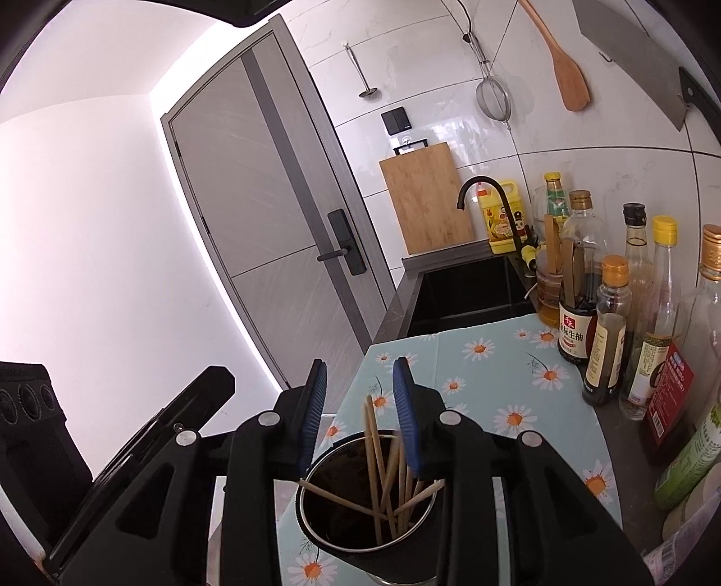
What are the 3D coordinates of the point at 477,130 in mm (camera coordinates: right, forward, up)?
(408, 749, 573)

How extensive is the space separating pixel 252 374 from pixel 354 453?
1548 mm

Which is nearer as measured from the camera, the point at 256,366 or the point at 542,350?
the point at 542,350

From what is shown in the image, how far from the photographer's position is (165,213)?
1.18 metres

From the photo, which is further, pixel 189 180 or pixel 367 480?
pixel 189 180

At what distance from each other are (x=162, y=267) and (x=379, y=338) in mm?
1178

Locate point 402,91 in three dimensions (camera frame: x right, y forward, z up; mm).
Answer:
(155, 758, 725)

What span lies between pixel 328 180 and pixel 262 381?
4.123 ft

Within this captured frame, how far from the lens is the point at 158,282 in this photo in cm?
112.1

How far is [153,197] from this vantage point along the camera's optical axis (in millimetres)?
1108

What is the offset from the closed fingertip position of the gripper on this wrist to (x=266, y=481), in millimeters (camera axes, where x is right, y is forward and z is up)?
(-23, -75, -8)

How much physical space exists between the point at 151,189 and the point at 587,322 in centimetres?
175.6

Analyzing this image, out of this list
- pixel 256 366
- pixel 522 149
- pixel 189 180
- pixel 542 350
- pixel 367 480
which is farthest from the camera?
pixel 256 366

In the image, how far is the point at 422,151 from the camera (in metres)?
0.83

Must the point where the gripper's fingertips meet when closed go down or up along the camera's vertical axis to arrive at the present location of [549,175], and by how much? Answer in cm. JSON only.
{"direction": "up", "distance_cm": 29.0}

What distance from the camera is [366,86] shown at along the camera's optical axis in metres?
0.78

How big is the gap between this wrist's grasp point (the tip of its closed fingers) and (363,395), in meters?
0.39

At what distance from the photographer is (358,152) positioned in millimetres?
920

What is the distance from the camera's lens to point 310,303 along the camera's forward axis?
52.25 inches

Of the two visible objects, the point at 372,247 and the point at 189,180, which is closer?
the point at 372,247

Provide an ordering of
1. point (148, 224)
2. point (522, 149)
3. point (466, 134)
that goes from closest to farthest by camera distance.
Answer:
point (522, 149) < point (466, 134) < point (148, 224)

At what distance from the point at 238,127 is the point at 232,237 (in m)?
0.56

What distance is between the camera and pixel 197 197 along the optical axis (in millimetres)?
1247

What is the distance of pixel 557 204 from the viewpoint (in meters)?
0.42

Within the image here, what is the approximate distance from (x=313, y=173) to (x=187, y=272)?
0.86m

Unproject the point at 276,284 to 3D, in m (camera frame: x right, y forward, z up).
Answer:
(-0.404, 1.339, 0.075)

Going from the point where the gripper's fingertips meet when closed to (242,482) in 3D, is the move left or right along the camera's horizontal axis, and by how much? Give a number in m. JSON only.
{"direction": "left", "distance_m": 0.029}
